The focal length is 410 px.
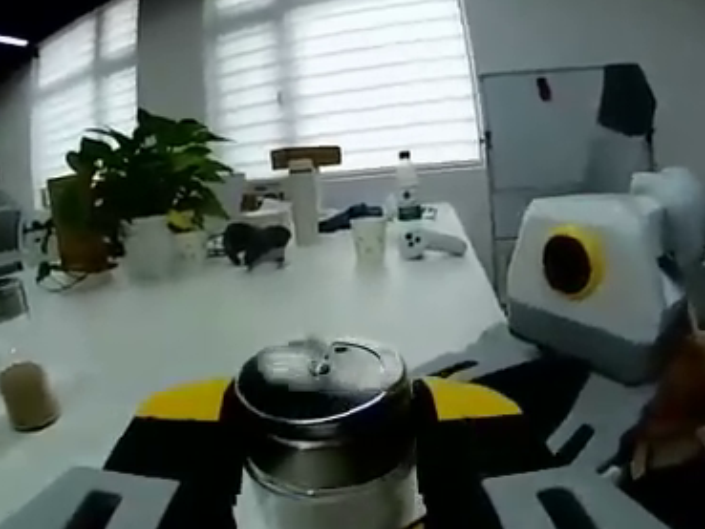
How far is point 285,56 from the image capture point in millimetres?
2180

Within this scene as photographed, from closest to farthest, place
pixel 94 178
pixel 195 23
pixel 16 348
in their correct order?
pixel 16 348
pixel 94 178
pixel 195 23

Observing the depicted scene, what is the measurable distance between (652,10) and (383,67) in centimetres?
172.6

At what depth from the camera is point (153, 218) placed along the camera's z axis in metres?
0.743

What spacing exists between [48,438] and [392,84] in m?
2.220

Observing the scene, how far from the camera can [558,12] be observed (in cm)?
165.8

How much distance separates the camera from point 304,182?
101.7 cm

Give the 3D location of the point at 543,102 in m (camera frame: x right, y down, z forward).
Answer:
(0.939, -0.748, 1.664)

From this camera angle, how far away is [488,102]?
1.740 m

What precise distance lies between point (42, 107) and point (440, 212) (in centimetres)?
381.4

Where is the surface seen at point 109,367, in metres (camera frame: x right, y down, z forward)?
(-0.258, 0.121, 0.368)

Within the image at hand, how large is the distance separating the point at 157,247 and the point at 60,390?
500 millimetres

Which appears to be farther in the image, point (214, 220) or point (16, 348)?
point (214, 220)

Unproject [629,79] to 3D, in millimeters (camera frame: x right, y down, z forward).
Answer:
(1381, -835, 1460)

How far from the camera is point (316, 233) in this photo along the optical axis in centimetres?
105.3

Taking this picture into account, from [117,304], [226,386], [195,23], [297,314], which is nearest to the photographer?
[226,386]

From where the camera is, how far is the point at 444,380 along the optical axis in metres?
0.101

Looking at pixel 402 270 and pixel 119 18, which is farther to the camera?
pixel 119 18

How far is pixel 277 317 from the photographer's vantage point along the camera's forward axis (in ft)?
1.697

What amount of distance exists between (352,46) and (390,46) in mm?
228

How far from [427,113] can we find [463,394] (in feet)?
7.160

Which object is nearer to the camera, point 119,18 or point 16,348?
point 16,348

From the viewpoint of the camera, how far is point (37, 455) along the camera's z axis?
205mm
